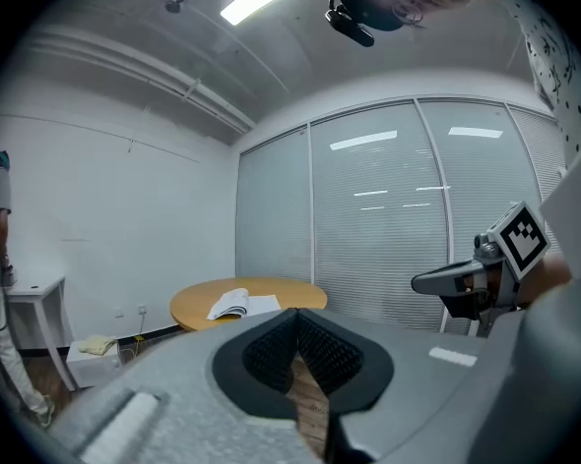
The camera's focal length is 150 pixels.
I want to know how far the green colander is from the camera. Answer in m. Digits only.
not in the image
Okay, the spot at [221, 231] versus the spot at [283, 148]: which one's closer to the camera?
spot at [283, 148]
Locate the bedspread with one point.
not in this picture
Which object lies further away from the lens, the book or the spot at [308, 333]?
book
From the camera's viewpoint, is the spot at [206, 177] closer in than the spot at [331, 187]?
no
